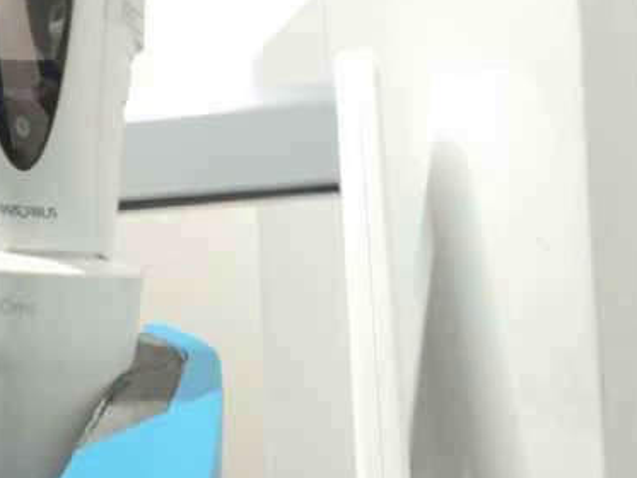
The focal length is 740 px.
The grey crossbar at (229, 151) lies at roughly 0.33 m from the camera.
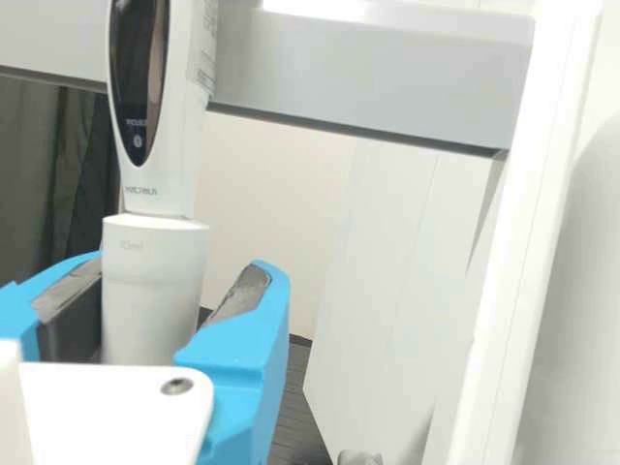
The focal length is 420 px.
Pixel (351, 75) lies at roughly 0.16 m from the camera.
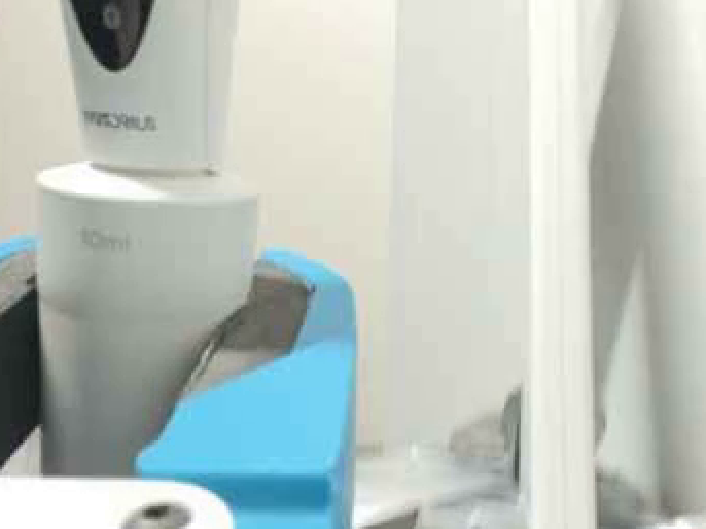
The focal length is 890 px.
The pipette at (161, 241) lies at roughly 0.11 m from the camera.
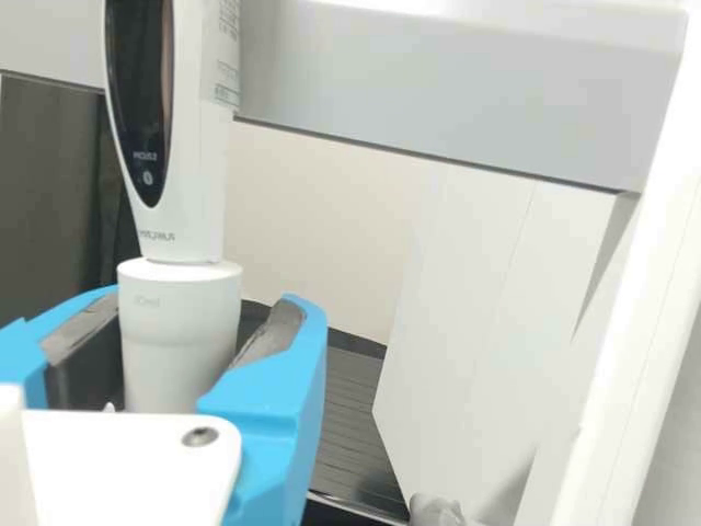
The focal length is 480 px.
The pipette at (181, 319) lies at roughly 0.11 m from the camera.
